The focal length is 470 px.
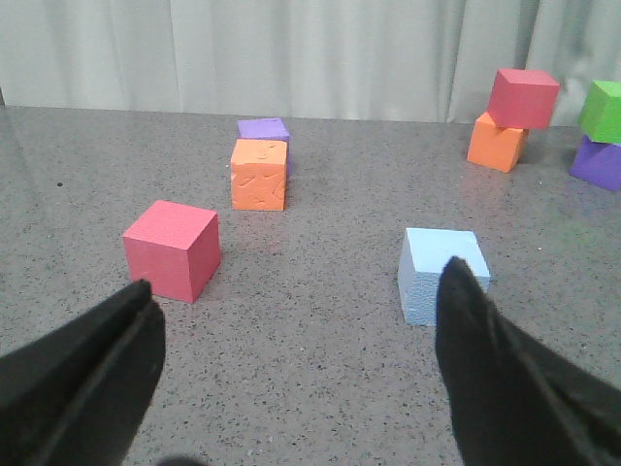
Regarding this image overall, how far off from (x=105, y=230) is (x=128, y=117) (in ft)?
1.042

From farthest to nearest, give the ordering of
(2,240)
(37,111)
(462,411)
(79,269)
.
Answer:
(37,111) > (2,240) > (79,269) > (462,411)

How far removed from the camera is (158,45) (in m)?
0.737

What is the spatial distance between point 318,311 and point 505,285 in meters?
0.183

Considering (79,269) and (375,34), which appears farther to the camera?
(375,34)

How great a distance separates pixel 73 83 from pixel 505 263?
0.698 metres

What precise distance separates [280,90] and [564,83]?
18.01 inches

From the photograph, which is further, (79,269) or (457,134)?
(457,134)

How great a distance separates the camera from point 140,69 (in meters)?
0.758

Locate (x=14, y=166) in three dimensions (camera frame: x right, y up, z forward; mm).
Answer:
(-384, 58, 620)

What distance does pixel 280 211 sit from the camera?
553mm

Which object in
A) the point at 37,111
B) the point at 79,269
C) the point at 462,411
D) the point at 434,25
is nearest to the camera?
the point at 462,411

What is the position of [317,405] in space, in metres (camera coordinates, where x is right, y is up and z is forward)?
(0.005, -0.138, 0.342)

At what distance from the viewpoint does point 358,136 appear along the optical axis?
29.12 inches

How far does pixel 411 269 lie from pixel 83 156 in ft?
1.587

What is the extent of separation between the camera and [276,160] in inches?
20.63

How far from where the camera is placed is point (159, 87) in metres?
0.774

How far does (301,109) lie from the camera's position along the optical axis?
0.792 meters

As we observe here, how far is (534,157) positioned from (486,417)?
68.1 centimetres

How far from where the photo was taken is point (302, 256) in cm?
48.3

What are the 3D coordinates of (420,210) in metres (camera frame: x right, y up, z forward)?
(0.130, 0.002, 0.566)

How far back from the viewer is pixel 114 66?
0.757m

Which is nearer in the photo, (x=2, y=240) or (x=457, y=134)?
(x=2, y=240)
